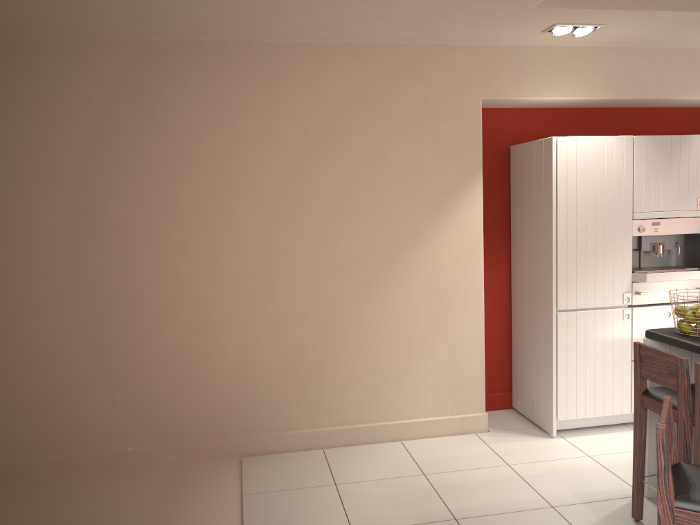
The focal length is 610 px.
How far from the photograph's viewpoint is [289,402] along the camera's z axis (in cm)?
459

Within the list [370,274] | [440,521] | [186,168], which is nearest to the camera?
[440,521]

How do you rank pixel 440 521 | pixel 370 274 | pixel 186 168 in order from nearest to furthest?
pixel 440 521
pixel 186 168
pixel 370 274

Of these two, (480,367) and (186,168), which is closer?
(186,168)

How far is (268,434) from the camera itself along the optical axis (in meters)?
4.57

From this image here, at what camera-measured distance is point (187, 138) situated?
4291mm

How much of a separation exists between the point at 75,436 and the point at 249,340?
1378 mm

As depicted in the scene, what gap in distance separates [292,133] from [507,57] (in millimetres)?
1750

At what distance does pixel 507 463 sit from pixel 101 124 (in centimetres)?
364

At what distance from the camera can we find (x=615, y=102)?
5.07m

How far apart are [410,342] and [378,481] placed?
1.09 meters

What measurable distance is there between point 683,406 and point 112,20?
388 cm

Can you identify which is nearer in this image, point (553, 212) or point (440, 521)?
point (440, 521)

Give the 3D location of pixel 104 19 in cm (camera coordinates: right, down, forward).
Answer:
(-150, -149, 374)

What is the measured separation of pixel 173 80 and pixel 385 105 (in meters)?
1.51

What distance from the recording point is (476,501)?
3.76 meters

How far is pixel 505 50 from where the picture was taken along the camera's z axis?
465 centimetres

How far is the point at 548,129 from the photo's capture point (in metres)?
5.23

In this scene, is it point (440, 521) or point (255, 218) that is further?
point (255, 218)

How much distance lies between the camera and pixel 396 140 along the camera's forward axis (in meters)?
4.56

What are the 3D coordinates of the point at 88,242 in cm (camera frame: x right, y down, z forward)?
(-180, -14, 423)

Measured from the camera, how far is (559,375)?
183 inches

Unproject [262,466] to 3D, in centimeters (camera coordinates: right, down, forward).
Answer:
(-62, 144, 435)
